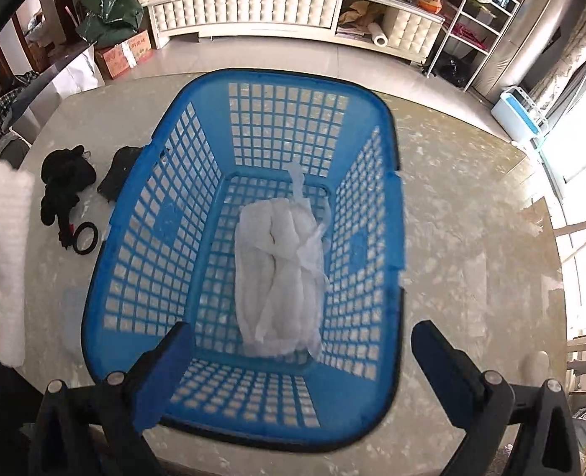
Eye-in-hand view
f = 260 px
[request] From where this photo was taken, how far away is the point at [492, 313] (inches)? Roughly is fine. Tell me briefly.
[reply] The depth of the point at [492, 313] is 10 inches.
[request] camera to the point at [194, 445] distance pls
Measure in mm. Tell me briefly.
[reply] Measured from the camera, the point at [194, 445] is 180 millimetres away.
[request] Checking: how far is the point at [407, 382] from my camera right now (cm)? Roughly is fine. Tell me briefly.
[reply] The point at [407, 382] is at a depth of 22 centimetres.
